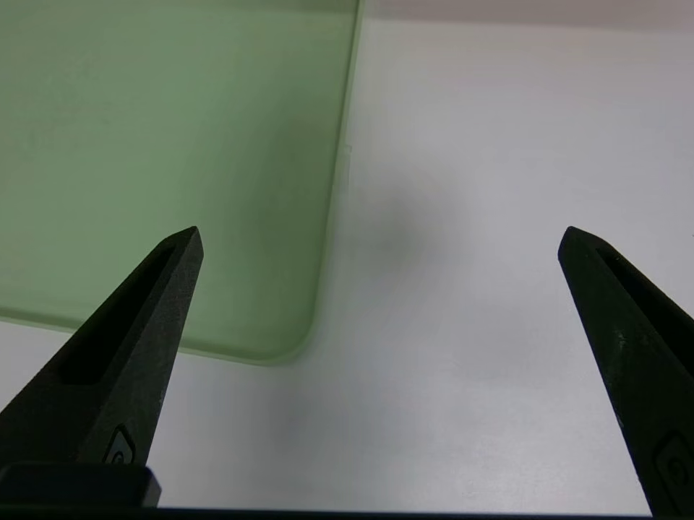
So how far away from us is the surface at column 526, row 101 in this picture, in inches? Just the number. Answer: 11.2
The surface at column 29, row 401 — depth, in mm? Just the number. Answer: 63
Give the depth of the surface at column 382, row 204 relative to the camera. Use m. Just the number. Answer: 0.288
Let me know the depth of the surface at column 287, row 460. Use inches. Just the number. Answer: 10.8
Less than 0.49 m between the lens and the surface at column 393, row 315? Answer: yes
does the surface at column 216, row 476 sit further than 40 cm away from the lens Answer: no
